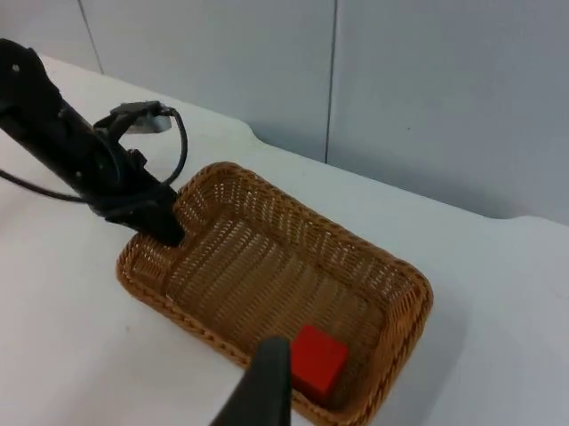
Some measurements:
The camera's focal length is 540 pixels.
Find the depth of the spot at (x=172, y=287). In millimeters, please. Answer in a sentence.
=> Looking through the camera, the spot at (x=172, y=287) is about 632 millimetres away.
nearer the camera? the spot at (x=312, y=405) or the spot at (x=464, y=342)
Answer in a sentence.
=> Between the spot at (x=464, y=342) and the spot at (x=312, y=405), the nearer to the camera turns out to be the spot at (x=312, y=405).
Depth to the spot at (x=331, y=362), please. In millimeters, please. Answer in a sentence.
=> Along the camera's viewing axis, the spot at (x=331, y=362) is 512 millimetres out.
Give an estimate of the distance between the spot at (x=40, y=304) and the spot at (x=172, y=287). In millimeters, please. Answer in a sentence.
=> distance from the spot at (x=40, y=304) to the spot at (x=172, y=287) is roughly 154 millimetres
